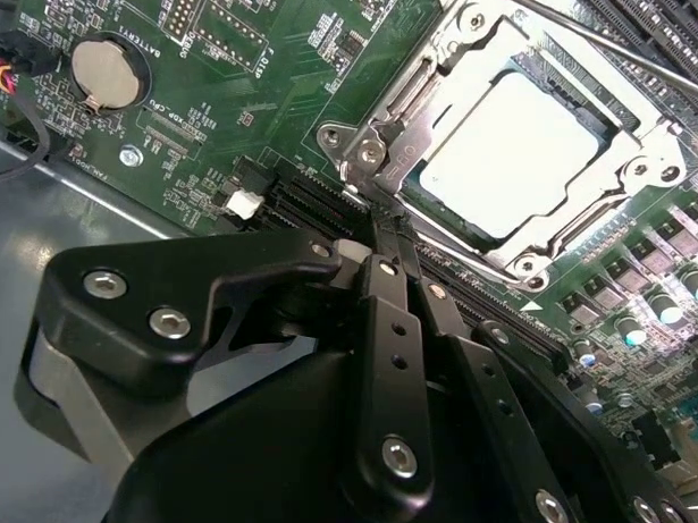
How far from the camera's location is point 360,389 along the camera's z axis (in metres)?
0.073

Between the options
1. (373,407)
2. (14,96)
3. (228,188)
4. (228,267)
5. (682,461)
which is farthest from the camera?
(682,461)

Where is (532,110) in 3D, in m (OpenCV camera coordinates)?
(0.052, -0.043, 0.127)

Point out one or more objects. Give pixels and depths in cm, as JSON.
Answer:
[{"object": "cpu", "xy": [515, 162], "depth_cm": 13.7}, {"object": "board", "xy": [252, 94], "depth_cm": 13.9}, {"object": "cover", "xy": [610, 202], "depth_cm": 14.7}, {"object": "lever", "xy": [610, 43], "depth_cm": 12.2}]

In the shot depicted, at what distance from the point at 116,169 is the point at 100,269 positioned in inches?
3.91

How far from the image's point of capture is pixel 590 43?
0.122 metres

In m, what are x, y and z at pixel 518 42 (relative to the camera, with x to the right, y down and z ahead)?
(0.045, -0.059, 0.119)

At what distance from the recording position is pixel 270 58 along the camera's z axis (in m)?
0.133

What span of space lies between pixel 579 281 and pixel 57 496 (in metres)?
0.270

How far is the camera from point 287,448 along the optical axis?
65 mm

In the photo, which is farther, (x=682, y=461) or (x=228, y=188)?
(x=682, y=461)

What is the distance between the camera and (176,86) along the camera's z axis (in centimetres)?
14.0

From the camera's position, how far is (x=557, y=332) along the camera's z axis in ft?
0.603

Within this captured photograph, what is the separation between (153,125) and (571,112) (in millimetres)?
129

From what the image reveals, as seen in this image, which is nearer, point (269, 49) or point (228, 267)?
point (228, 267)

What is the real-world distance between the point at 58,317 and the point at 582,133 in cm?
13.6

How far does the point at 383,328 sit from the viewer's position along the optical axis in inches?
3.53

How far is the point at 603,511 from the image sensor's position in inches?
3.08
